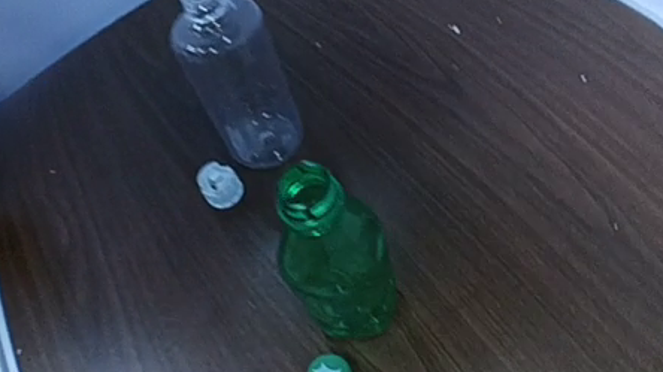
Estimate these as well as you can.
Which has the larger distance to the camera, the white cap @ (218, 183) or the green bottle @ (335, 257)? Reply in plain English.
Answer: The white cap is further.
Does the white cap @ (218, 183) measure less than 2 inches from side to side?
Answer: Yes.
